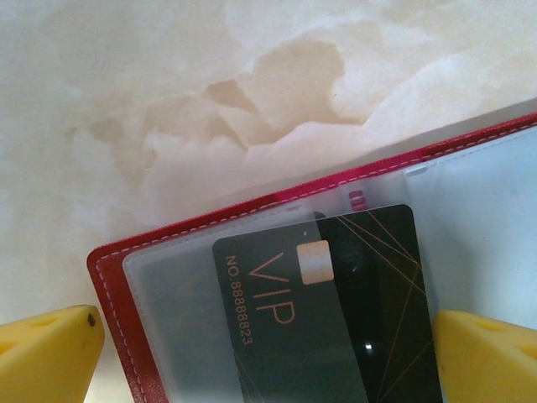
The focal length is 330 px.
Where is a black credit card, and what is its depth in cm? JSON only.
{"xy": [323, 294], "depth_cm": 8.8}
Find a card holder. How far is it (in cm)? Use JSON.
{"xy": [468, 186], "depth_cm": 8.9}
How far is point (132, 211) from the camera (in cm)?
9.9
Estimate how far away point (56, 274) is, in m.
0.100
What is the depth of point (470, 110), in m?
0.095
